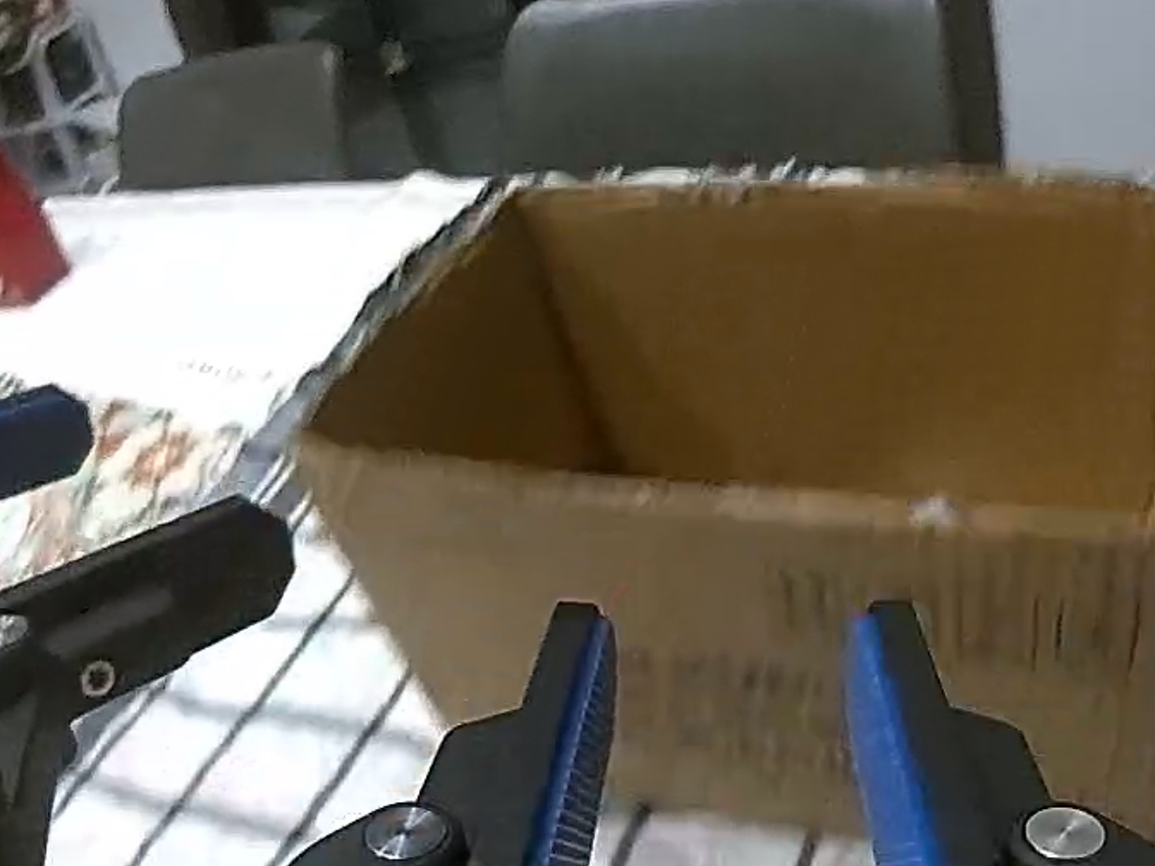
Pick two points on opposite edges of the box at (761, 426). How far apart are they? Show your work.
Actual span ≈ 19.8 cm
Edge pixels: (761, 182), (761, 818)
Span in pixels = 818 − 182 = 636 px
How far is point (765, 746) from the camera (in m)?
0.271
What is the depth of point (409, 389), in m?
0.319
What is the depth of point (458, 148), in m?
1.957
